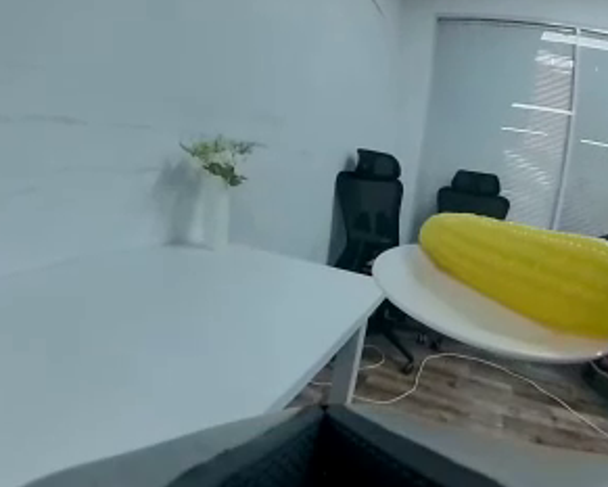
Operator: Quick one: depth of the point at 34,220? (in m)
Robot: The camera is 0.566 meters from the point at 34,220.
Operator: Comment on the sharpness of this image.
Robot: Rather soft and slightly blurry.
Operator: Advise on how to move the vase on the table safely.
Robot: Grip it gently around its body and keep it upright so it doesn't tip over.
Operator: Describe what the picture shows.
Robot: An office-like room with a white table holding a vase of greenery, a yellow ear of corn on a white plate-like surface, and black chairs near a glass partition.
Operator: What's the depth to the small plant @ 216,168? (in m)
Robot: That's 0.845 meters.
